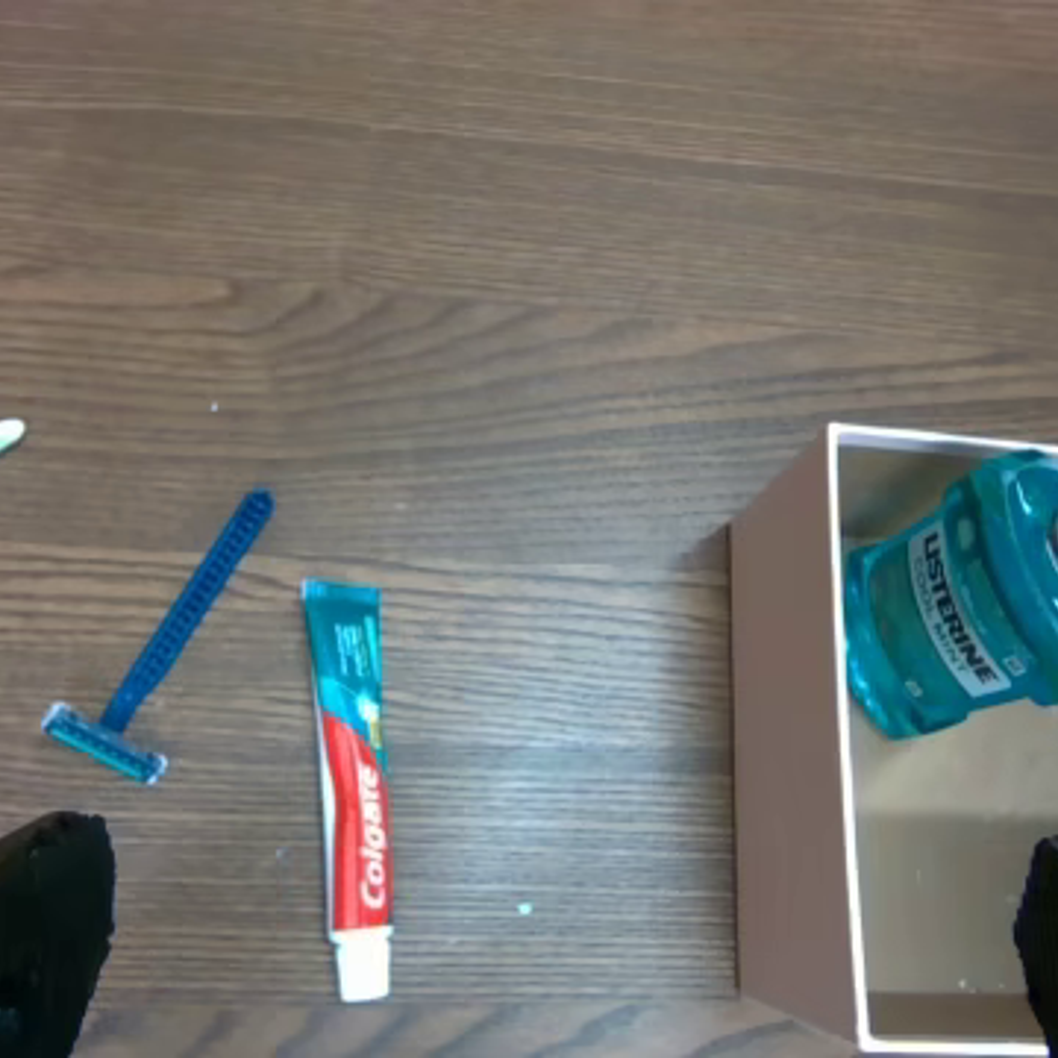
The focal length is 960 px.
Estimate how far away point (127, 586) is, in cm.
36.0
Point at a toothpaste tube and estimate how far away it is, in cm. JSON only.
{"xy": [339, 603], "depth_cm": 35.7}
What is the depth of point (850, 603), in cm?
35.5
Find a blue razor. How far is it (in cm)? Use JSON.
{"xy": [92, 736], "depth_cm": 33.5}
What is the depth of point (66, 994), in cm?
8.8
